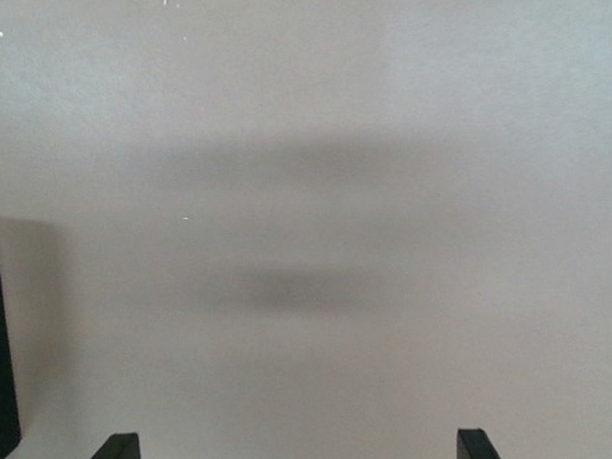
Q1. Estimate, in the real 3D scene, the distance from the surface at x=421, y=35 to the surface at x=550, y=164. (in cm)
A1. 11.6cm

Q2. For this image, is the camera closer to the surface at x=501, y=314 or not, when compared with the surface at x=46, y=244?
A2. Yes

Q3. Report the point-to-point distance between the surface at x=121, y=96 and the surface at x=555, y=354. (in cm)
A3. 36.3cm

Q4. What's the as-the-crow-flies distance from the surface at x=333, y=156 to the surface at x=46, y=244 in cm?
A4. 25.6cm

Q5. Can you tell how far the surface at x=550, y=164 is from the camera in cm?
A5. 33.5cm

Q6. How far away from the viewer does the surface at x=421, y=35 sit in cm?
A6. 34.0cm

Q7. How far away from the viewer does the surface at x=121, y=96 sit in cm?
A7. 40.6cm

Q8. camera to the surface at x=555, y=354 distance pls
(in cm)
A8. 35.9cm

